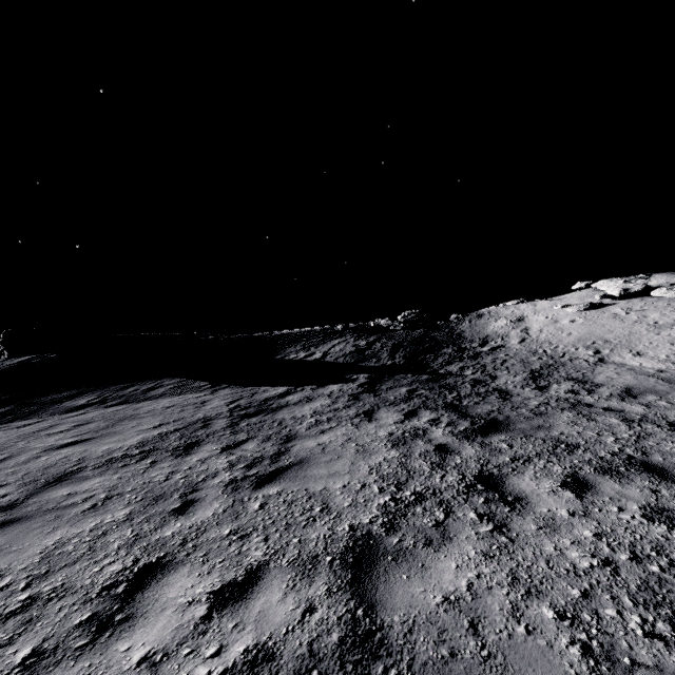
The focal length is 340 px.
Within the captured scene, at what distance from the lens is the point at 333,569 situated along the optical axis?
3.15 metres

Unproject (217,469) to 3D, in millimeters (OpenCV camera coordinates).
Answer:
(-2063, 2281, 5816)

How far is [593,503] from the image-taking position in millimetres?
3801

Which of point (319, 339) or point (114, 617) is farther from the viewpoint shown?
point (319, 339)

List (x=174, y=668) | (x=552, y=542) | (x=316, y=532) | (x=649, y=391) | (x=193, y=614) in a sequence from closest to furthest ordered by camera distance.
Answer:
1. (x=174, y=668)
2. (x=193, y=614)
3. (x=552, y=542)
4. (x=316, y=532)
5. (x=649, y=391)

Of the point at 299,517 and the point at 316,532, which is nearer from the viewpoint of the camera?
the point at 316,532

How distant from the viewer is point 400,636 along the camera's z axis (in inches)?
94.3

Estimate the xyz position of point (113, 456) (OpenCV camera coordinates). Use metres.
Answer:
(-4.64, 2.46, 6.98)

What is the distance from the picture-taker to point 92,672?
236 cm

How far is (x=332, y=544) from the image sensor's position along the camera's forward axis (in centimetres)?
352

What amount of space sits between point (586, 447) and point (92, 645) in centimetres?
646

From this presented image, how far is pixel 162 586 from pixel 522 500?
155 inches

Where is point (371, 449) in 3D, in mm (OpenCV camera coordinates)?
(618, 2024, 6082)

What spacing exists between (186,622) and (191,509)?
6.52 ft

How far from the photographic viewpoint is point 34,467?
6727 mm

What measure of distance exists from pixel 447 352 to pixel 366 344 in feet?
14.4

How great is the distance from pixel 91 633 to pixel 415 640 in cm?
254

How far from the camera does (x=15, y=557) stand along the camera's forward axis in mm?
3836

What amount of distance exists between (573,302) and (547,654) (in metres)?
19.3

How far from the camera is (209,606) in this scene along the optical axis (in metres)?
2.84

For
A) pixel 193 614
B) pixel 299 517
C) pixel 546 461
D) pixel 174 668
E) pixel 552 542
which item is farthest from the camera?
pixel 546 461

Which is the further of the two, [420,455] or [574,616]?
[420,455]

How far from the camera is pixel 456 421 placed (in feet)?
23.9
